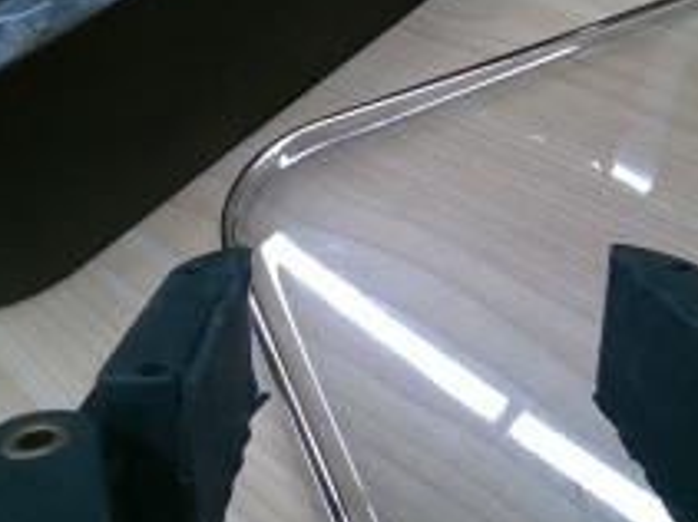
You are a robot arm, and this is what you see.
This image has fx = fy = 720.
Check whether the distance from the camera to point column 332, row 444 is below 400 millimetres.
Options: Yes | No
Yes
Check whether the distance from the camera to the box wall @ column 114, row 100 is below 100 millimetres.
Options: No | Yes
No
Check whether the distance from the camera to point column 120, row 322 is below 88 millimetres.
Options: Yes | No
No
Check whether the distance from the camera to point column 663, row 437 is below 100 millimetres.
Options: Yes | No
Yes
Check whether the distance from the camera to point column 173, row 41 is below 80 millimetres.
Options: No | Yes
No
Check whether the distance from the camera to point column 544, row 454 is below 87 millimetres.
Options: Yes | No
No
